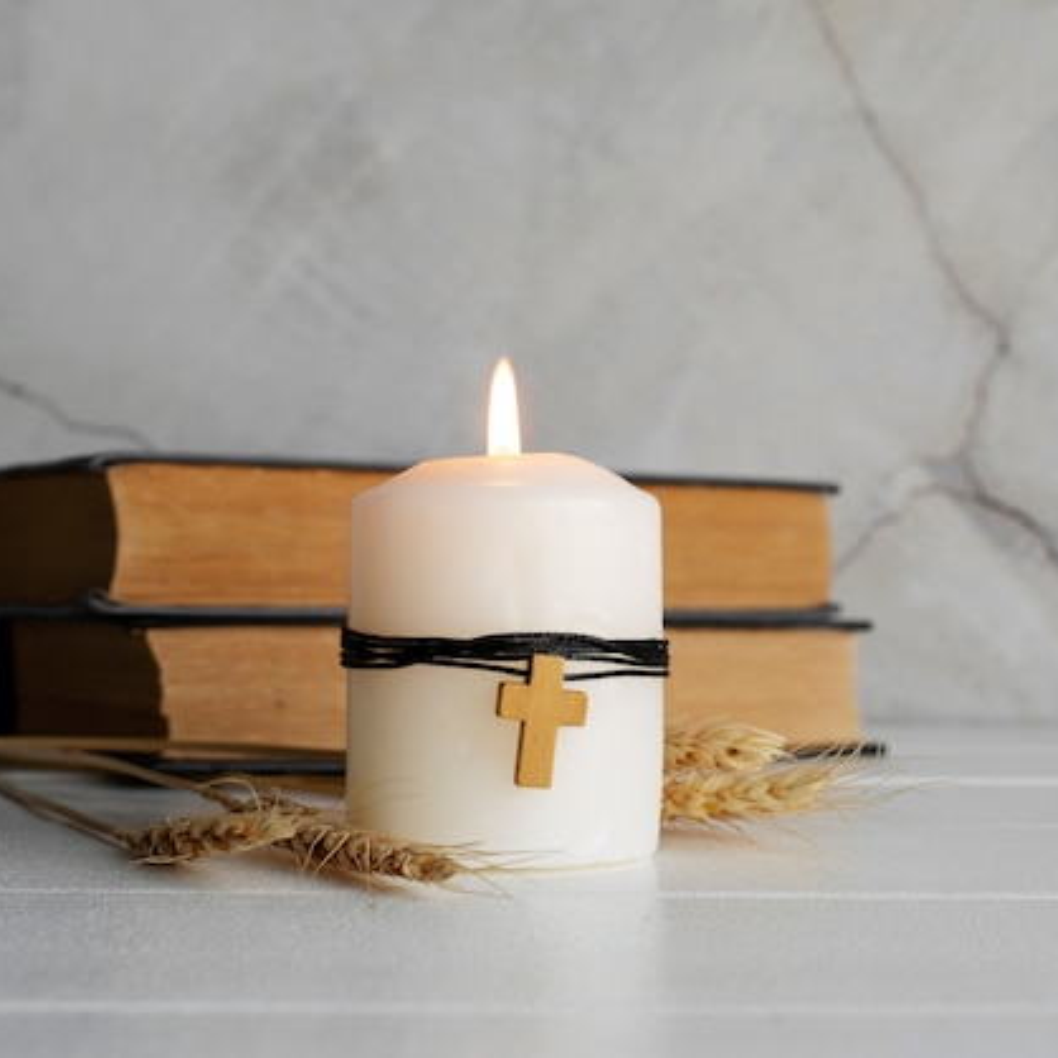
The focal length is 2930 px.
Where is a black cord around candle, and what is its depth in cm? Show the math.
Position in the image: (507, 654)
Edges: (342, 649), (666, 656)
Size in pixels = sqrt((666 - 342)^2 + (656 - 649)^2) = 324 px
Physical size: about 6.8 cm
Depth = focal length * physical size / size in pixels = 2930 * 6.8 / 324 = 61.5 cm
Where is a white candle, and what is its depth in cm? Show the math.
Position in the image: (504, 585)
Edges: (499, 368), (520, 864)
Size in pixels = sqrt((520 - 499)^2 + (864 - 368)^2) = 496 px
Physical size: about 10.5 cm
Depth = focal length * physical size / size in pixels = 2930 * 10.5 / 496 = 62.0 cm
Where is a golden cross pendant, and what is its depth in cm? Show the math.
Position in the image: (540, 717)
Edges: (532, 785), (547, 654)
Size in pixels = sqrt((547 - 532)^2 + (785 - 654)^2) = 132 px
Physical size: about 2.8 cm
Depth = focal length * physical size / size in pixels = 2930 * 2.8 / 132 = 62.2 cm
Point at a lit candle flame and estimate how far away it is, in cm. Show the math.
Position in the image: (502, 411)
Edges: (502, 454), (504, 358)
Size in pixels = sqrt((504 - 502)^2 + (454 - 358)^2) = 96 px
Physical size: about 2.2 cm
Depth = focal length * physical size / size in pixels = 2930 * 2.2 / 96 = 67.1 cm
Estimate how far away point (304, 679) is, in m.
0.804
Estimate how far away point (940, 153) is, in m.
1.101
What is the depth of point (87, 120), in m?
1.048
